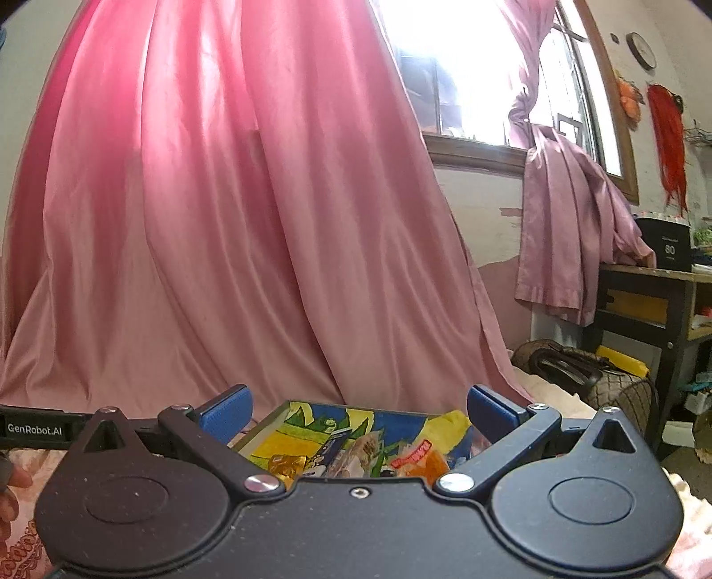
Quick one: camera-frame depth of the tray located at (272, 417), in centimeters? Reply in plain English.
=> The depth is 57.9 cm.
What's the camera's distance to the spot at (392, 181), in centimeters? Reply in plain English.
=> Depth: 59.5 cm.
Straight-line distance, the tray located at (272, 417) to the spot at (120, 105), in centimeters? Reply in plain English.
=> Around 78.4 cm.
